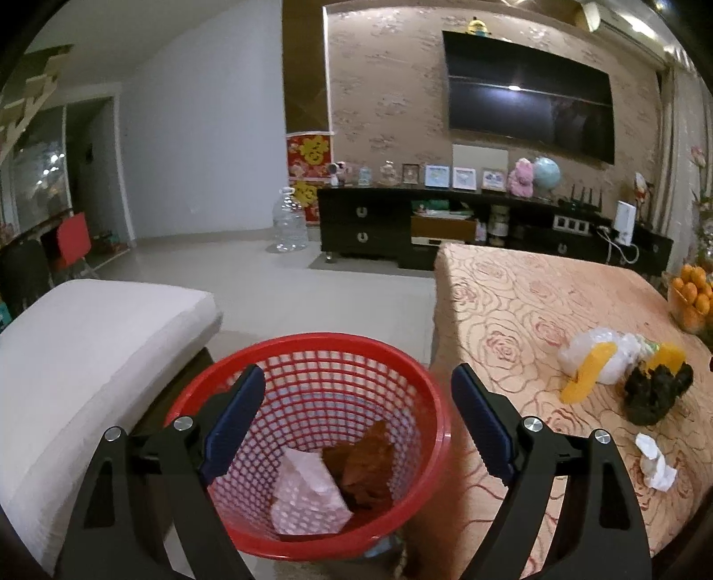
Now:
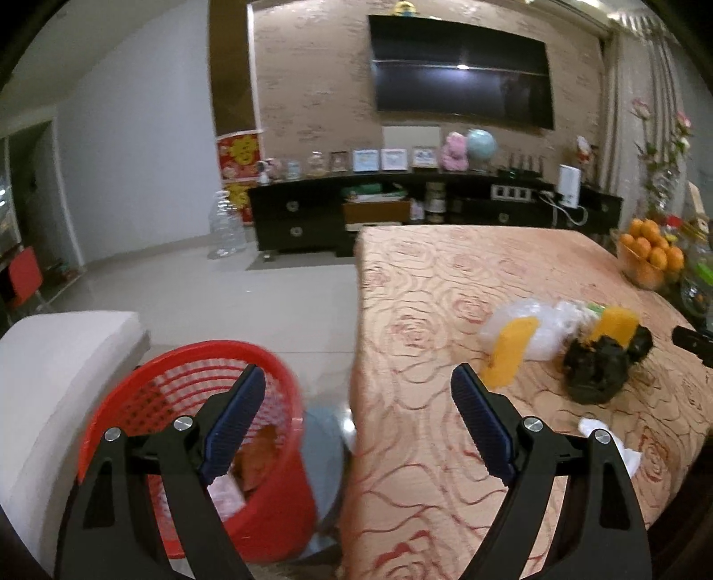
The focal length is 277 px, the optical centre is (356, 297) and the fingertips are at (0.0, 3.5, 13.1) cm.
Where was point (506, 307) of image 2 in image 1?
[588, 333]
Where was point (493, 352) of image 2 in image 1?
[575, 372]
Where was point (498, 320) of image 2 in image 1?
[581, 343]
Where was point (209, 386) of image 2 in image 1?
[313, 377]
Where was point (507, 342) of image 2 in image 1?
[591, 363]
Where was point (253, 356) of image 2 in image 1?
[377, 353]
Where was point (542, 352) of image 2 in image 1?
[609, 376]
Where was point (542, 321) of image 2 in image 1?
[617, 348]
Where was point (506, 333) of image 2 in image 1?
[591, 355]
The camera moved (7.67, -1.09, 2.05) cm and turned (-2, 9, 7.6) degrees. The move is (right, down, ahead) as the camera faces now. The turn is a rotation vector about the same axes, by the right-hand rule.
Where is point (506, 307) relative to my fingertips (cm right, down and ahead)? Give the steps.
In image 1: (588, 333)
Lens distortion: too large to triangulate
Estimated depth ≈ 25.3 cm
Right of the camera ≈ 15.4 cm
Down from the camera ≈ 1.1 cm
From the fingertips = (right, down, depth) − fingertips = (15.4, 1.1, 25.3) − (0.0, 3.5, 13.1) = (15.4, -2.4, 12.2) cm
Between the fingers? no
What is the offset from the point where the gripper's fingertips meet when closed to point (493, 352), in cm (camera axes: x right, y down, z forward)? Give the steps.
In image 1: (575, 372)
Lens distortion: too large to triangulate
Estimated depth ≈ 21.1 cm
Right of the camera ≈ 11.7 cm
Down from the camera ≈ 4.7 cm
From the fingertips = (right, down, depth) − fingertips = (11.7, 4.7, 21.1) − (0.0, 3.5, 13.1) = (11.7, 1.2, 8.0) cm
Between the fingers? no
